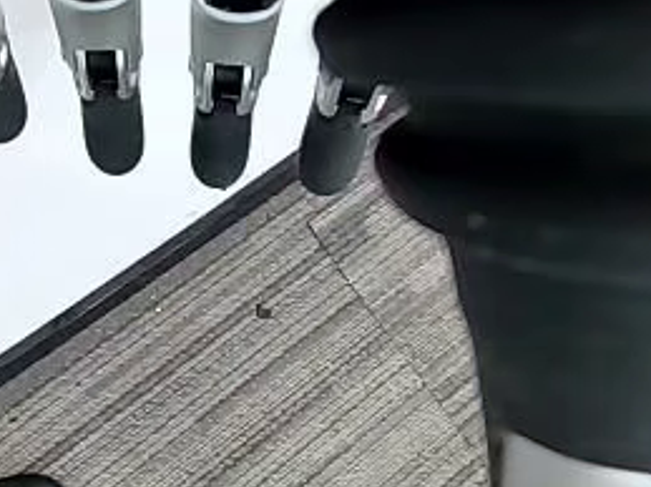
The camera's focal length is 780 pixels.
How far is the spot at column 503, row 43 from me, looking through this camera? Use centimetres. 6.9 cm
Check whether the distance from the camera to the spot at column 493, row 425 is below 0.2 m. Yes
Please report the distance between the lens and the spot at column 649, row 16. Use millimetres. 71 mm
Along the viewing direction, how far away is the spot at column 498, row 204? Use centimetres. 7.5 cm
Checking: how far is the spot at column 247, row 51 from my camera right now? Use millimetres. 165 mm
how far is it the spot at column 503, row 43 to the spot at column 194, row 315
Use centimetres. 56.5 cm
